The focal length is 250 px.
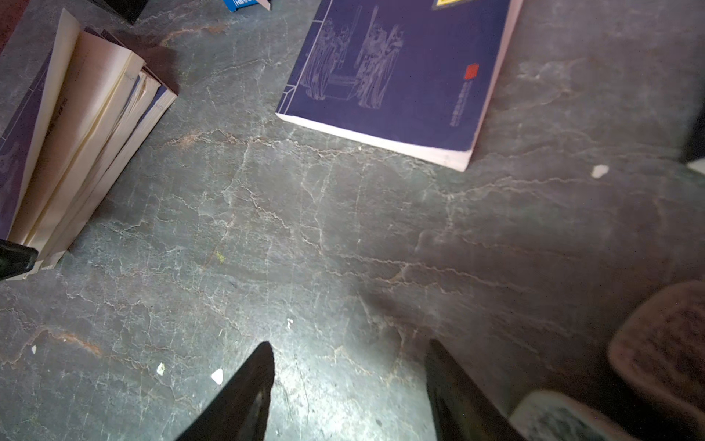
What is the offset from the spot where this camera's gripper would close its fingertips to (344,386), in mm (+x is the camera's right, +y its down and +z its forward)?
(-3, 38, 43)

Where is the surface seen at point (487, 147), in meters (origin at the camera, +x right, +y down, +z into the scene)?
(0.080, -0.037, 0.141)

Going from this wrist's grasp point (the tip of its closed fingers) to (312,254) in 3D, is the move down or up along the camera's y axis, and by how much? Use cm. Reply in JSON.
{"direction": "up", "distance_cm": 2.8}

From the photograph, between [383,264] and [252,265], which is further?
[252,265]

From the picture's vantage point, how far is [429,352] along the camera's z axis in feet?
0.297

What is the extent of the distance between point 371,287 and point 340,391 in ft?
0.184

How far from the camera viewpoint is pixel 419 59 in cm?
14.3

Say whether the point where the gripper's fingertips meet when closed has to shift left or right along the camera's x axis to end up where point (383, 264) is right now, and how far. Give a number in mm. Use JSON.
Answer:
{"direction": "right", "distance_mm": 21}

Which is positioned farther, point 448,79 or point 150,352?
point 150,352

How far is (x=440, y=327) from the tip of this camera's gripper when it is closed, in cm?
6.1

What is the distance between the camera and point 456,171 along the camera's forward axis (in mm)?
144

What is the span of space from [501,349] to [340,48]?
0.194 m

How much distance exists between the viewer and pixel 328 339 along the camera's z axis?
0.477 ft

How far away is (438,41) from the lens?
138 millimetres

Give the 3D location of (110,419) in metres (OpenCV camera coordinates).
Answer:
(-0.171, 0.136, 0.179)

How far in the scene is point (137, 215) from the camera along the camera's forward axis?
0.210 meters

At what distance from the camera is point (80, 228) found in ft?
0.732

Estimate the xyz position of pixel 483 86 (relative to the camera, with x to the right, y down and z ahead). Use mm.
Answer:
(67, -60, 122)

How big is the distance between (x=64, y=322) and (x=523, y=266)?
1.138 feet

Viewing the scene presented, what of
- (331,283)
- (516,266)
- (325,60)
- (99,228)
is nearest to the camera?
(516,266)

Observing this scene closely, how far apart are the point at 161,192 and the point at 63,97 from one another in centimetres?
10.3

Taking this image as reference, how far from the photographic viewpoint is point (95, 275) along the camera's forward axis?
21.0 cm

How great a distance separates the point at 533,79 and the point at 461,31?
50mm

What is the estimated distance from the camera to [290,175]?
0.175m

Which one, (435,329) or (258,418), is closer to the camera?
(258,418)

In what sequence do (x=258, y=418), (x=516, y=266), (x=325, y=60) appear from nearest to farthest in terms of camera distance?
1. (x=258, y=418)
2. (x=516, y=266)
3. (x=325, y=60)

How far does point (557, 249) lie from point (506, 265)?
0.96 inches
